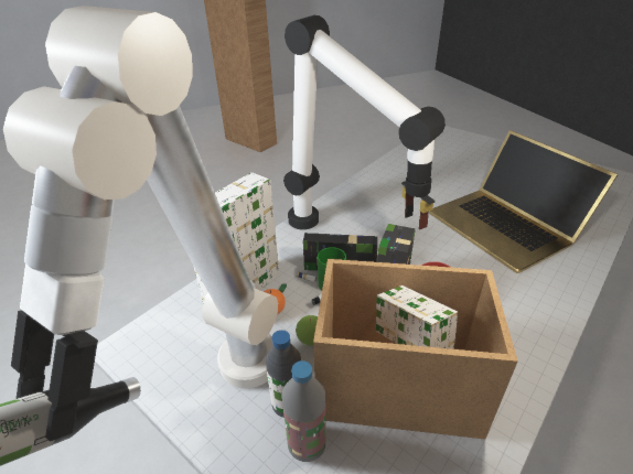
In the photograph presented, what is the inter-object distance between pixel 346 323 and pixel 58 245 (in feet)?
1.99

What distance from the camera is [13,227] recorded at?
7.920 feet

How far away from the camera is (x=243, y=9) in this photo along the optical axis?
8.372 ft

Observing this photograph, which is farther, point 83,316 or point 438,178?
point 438,178

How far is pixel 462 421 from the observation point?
2.425 ft

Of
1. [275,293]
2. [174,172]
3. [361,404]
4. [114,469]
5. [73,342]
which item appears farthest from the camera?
[114,469]

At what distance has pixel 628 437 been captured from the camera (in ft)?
4.59

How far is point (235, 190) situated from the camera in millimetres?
915

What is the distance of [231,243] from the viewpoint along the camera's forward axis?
0.65 metres

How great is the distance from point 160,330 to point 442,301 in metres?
0.62

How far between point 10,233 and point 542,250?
259.6cm

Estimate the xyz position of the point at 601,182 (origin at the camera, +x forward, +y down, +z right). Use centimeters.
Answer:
(112.4, -14.1, 73.9)

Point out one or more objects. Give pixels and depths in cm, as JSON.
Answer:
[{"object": "box", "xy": [415, 319], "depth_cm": 71.5}, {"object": "bottle", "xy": [304, 413], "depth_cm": 64.8}]

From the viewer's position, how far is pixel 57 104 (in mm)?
400

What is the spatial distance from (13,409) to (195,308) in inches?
22.93

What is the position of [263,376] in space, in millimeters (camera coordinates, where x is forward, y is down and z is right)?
(842, 272, -104)

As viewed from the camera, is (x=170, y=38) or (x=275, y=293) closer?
(x=170, y=38)

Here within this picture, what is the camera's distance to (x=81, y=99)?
40.4cm
